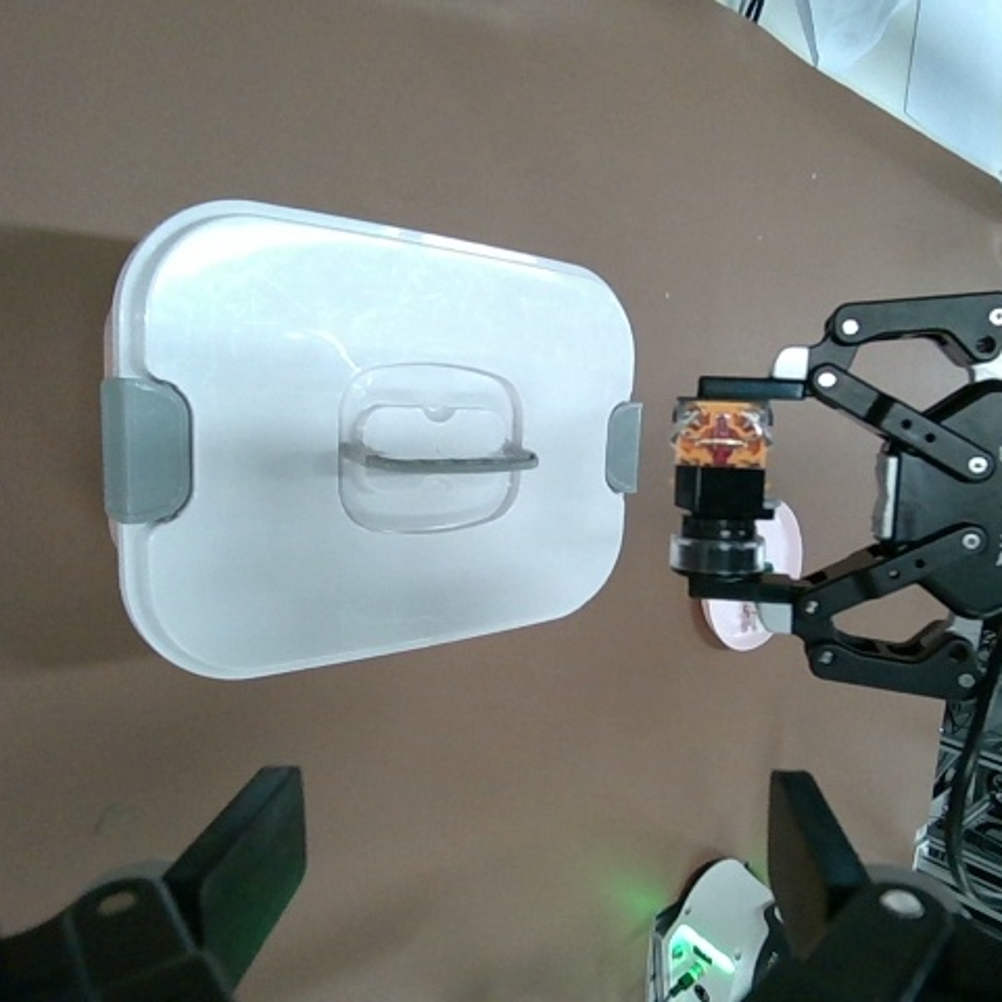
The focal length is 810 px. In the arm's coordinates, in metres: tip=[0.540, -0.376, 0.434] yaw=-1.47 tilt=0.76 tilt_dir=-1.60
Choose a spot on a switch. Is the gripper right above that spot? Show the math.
Switch: at (721, 479)
Going straight down, the gripper lands at: (139, 571)
Gap right in the image ≈ 0.122 m
Gap up in the image ≈ 0.051 m
Image right, in the arm's axes = (cos(yaw), sin(yaw)) = (cos(-1.47), sin(-1.47)) = (0.101, -0.995)
Image up, in the arm's axes = (-sin(yaw), cos(yaw)) = (0.995, 0.101)
Move = gap right * image right + gap up * image up = 0.122 * (0.101, -0.995) + 0.051 * (0.995, 0.101) = (0.063, -0.116) m
Goal = tip + move = (0.540, -0.376) + (0.063, -0.116) = (0.603, -0.492) m
Distance to move = sqrt(0.063^2 + (-0.116)^2) = 0.132 m
Lined up (within 0.02 m)? 0.132 >= 0.02, so no
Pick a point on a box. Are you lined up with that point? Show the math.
Box: at (289, 566)
Going straight down, the gripper lands at: (139, 571)
Gap right in the image ≈ 0.070 m
Gap up in the image ≈ -0.010 m
Image right, in the arm's axes = (cos(yaw), sin(yaw)) = (cos(-1.47), sin(-1.47)) = (0.101, -0.995)
Image up, in the arm's axes = (-sin(yaw), cos(yaw)) = (0.995, 0.101)
Move = gap right * image right + gap up * image up = 0.070 * (0.101, -0.995) + (-0.010) * (0.995, 0.101) = (-0.003, -0.071) m
Goal = tip + move = (0.540, -0.376) + (-0.003, -0.071) = (0.537, -0.447) m
Distance to move = sqrt((-0.003)^2 + (-0.071)^2) = 0.071 m
Lined up (within 0.02 m)? 0.071 >= 0.02, so no
